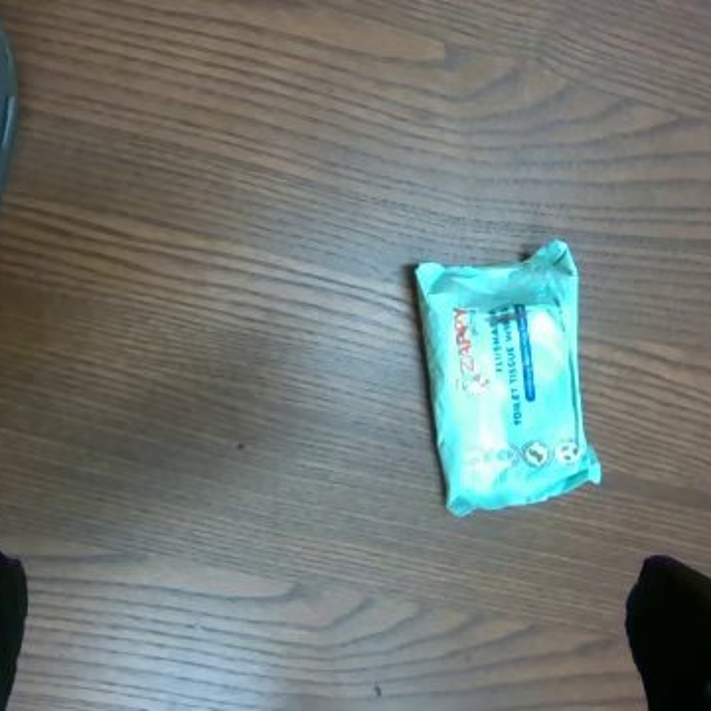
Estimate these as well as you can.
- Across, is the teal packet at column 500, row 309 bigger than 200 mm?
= No
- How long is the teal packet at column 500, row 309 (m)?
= 0.120
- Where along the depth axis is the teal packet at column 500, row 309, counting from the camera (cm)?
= 31.0
